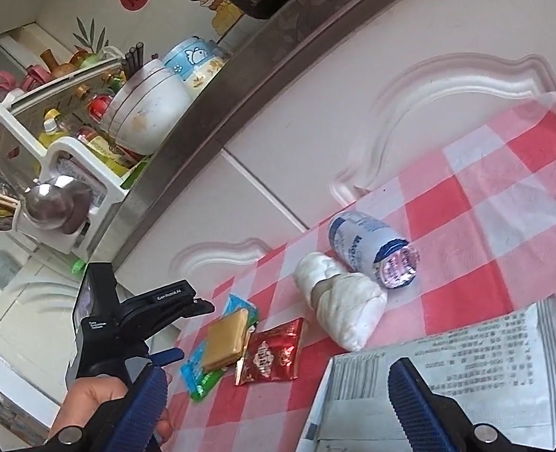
Could you estimate how far point (55, 71) is from the camera?
A) 571 mm
B) 803 mm
Answer: A) 571 mm
the depth at the white wad at (345, 302)?
A) 202 mm
B) 287 mm
Answer: A) 202 mm
How far into the scene is the blue-and-white bottle at (364, 242), counting from the camera?
A) 220 mm
B) 111 mm
C) 56 mm
Answer: A) 220 mm
Depth-wise, which is further back, the grey printed mailer at (457, 385) or the red sachet at (274, 354)?
A) the grey printed mailer
B) the red sachet
Answer: B) the red sachet
From the viewpoint of this shot, is the steel counter at (238, 78) under 500 mm away?
A) Yes
B) No
Answer: A) Yes
Can you tell how far the dish rack at (62, 159) is from the camera?
A) 461 mm
B) 213 mm
Answer: A) 461 mm
